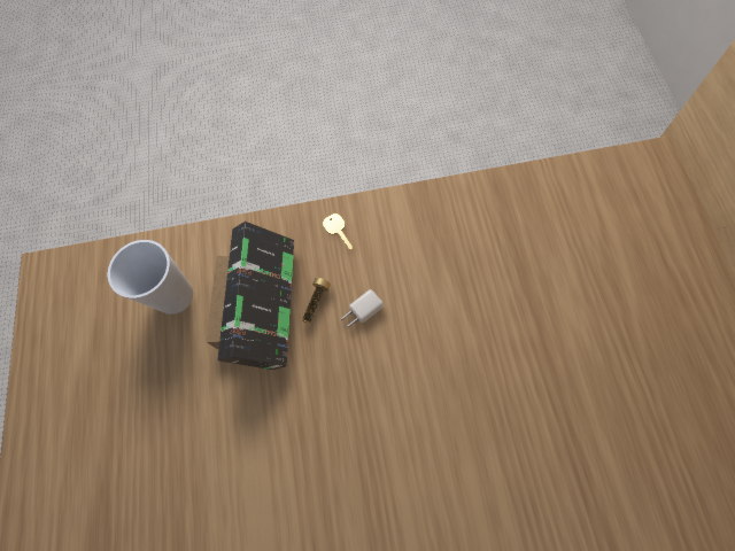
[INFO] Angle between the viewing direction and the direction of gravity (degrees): 22
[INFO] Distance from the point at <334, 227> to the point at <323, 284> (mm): 93
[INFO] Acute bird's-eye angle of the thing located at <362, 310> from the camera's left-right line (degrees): 38
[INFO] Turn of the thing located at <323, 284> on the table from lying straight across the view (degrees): 70
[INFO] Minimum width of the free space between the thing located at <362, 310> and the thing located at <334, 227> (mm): 68
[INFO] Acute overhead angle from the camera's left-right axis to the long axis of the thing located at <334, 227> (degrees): 58
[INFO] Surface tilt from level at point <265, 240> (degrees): 49
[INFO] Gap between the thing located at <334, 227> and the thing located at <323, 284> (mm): 58
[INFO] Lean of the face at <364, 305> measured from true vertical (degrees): 90
